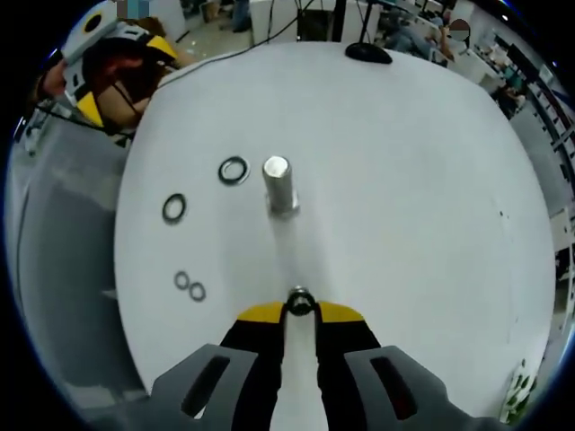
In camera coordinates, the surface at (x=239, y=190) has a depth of 0.19m.
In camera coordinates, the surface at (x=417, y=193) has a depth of 0.18m.
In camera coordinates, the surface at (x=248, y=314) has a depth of 0.09m.
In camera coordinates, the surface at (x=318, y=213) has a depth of 0.18m.
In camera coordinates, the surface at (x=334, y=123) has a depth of 0.21m.
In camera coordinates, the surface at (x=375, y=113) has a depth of 0.22m.
